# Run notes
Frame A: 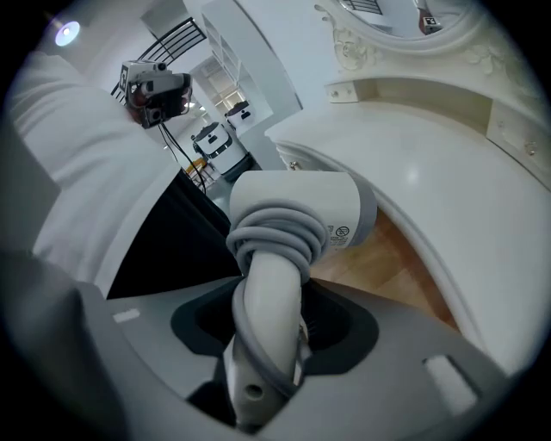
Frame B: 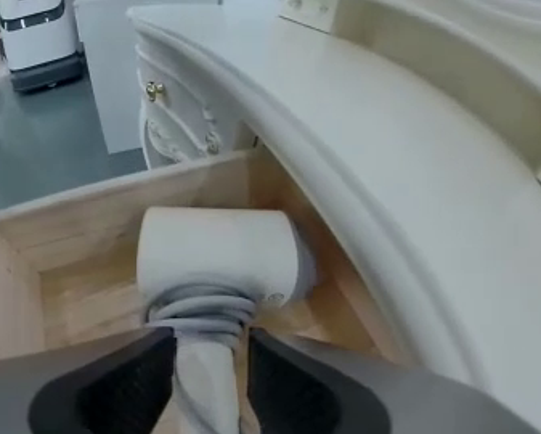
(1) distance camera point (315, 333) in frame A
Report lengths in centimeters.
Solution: 7.1 centimetres
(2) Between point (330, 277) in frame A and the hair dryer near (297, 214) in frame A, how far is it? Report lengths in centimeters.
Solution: 20.8 centimetres
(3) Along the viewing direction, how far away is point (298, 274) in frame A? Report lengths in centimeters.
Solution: 7.9 centimetres
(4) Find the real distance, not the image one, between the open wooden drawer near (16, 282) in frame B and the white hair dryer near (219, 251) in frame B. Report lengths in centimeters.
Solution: 15.0 centimetres
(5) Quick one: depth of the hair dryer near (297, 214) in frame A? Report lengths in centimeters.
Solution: 8.1 centimetres
